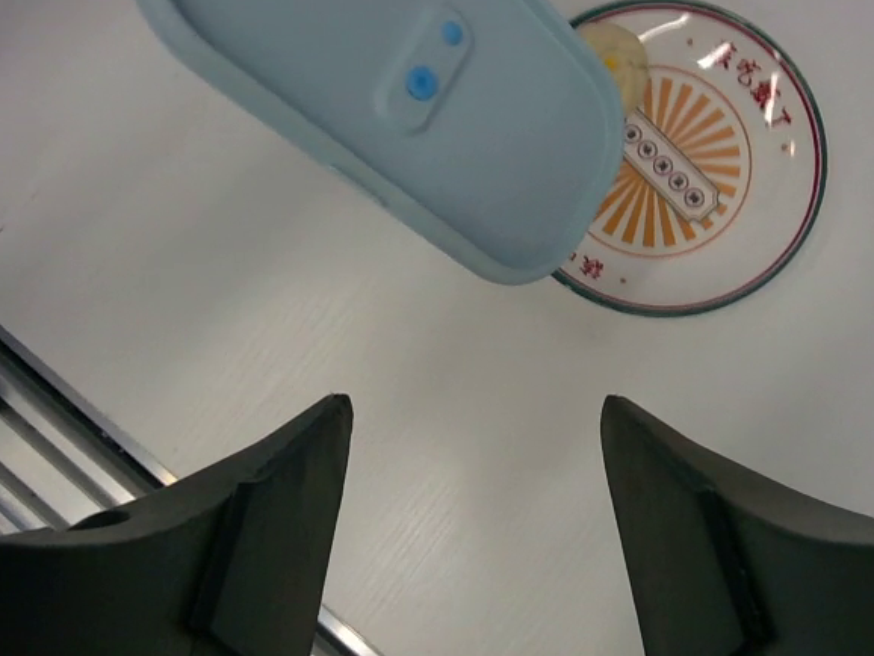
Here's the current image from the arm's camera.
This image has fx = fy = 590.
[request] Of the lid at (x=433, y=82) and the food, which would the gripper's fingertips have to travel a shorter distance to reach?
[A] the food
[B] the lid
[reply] B
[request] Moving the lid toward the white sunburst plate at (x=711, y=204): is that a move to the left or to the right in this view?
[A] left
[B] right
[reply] B
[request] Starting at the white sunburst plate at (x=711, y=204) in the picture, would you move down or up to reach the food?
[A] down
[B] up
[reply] B
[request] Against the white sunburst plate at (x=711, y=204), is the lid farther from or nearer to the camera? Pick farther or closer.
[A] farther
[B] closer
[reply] B
